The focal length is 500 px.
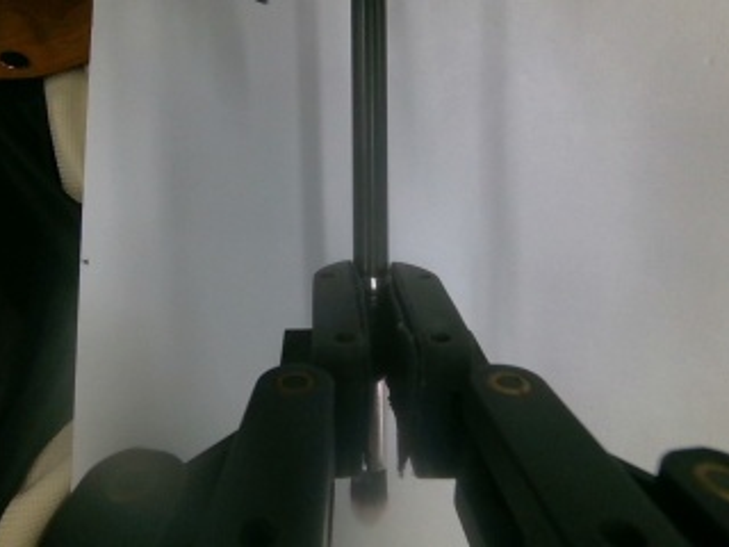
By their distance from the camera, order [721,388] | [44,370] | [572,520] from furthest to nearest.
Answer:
[44,370] > [721,388] > [572,520]

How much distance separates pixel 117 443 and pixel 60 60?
22.6 centimetres

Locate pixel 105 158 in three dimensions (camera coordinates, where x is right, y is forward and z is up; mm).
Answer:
(-95, 175, 42)

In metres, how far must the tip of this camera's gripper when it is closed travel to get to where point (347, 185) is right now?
0.073

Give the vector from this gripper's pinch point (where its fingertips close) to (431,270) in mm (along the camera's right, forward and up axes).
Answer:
(23, 60, 7)

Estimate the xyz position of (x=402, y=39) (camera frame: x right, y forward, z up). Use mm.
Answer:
(13, 177, 84)

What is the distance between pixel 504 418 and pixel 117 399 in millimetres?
154

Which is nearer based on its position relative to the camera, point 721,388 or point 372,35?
point 372,35

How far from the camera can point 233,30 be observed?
17.8 centimetres

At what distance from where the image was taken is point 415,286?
93mm

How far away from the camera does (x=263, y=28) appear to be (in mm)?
178

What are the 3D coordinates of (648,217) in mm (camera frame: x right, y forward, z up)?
(95, 174, 19)

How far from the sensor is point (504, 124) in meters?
0.176

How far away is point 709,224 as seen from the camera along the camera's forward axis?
0.174 metres

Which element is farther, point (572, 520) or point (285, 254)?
point (285, 254)

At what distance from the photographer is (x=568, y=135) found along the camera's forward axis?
0.176 m

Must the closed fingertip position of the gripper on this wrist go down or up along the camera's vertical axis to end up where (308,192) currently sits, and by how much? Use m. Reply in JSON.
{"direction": "up", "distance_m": 0.035}

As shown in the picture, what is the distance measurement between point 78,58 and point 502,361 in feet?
0.933

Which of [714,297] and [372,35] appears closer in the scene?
[372,35]

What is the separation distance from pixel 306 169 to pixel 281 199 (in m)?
0.014

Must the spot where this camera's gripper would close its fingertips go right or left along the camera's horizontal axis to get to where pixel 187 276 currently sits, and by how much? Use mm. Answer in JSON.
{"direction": "left", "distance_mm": 64}

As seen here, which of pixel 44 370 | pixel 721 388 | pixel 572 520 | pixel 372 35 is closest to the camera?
pixel 572 520

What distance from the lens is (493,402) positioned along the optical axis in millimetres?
66

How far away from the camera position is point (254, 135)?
17.6cm

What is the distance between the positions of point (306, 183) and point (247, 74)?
46 millimetres

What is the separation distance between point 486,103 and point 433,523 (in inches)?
5.72

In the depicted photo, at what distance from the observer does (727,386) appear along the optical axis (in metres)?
0.171
